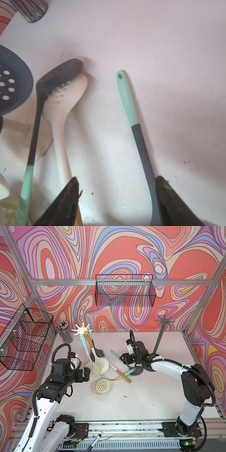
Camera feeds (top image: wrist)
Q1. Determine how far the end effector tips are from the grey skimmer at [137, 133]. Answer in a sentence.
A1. It measures 12cm.

